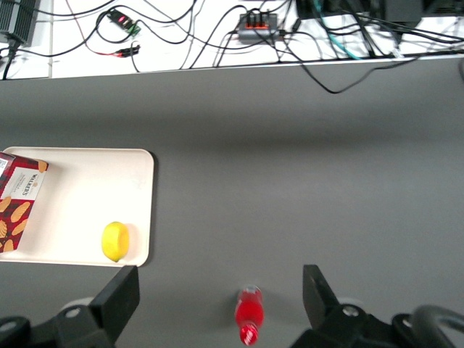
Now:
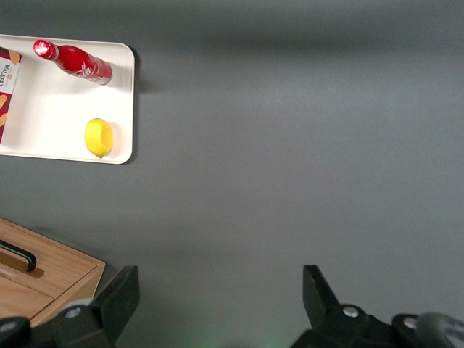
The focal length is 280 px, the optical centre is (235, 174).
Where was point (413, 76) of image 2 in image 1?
[427, 165]
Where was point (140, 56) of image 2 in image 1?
[159, 159]
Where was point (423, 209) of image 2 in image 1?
out of view
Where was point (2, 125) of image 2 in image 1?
[21, 231]
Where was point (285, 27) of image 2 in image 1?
[296, 127]
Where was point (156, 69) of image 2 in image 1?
[174, 171]
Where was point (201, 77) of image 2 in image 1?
[218, 176]
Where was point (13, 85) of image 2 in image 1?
[37, 191]
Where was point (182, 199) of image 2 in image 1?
[201, 304]
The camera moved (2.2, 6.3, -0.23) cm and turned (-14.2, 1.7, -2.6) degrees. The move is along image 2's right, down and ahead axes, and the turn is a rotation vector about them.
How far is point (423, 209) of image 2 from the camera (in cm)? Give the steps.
In image 1: out of view, so can't triangulate
Depth ≈ 64.6 cm
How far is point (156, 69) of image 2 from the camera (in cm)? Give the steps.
In image 1: (174, 171)
Lens distortion: small
With the camera's turn undone = (174, 171) rotated by (14.2, -1.7, 2.6) degrees = (165, 97)
Parallax in y = 97 − 69 = 28 px
Pixels from centre = 97 − 174 = -77 px
Depth = (focal length × move down − pixels from centre × move ahead) ÷ parallax = (280 × 6.3 − (-77) × (-0.23)) ÷ 28 = (1764 − 17.71) ÷ 28 = 1746.29 ÷ 28 = 62.4 cm
